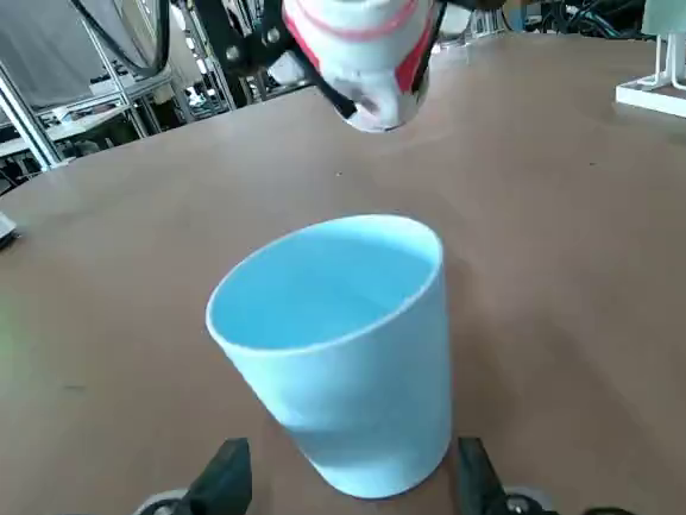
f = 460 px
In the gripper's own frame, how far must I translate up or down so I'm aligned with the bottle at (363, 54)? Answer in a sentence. The gripper's vertical error to the bottle at (363, 54), expressed in its own frame, is 14.8 centimetres up.
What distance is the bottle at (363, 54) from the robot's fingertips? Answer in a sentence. The distance from the fingertips to the bottle at (363, 54) is 15.7 centimetres.
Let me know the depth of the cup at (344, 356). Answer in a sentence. The cup at (344, 356) is at a depth of 11.6 centimetres.
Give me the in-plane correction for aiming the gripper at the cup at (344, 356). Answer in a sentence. In the plane at right angles to the fingers, the tool must move to align with the cup at (344, 356) by 0.1 centimetres to the left and 4.2 centimetres up.
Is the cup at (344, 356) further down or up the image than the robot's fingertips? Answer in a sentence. The cup at (344, 356) is further up in the image.
